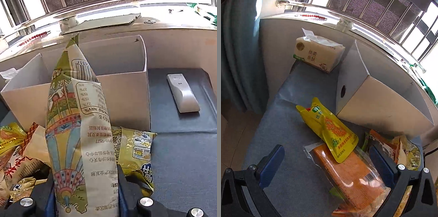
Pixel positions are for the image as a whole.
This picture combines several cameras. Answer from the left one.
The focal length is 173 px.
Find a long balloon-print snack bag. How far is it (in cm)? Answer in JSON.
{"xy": [80, 128], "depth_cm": 10.0}
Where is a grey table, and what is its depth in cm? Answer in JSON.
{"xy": [194, 161], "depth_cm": 22.3}
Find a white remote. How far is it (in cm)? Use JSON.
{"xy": [183, 94], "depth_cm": 30.0}
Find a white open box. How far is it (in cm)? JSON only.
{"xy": [130, 97], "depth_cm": 27.9}
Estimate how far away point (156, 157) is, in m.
0.25
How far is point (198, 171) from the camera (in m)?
0.21
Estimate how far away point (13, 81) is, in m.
0.36
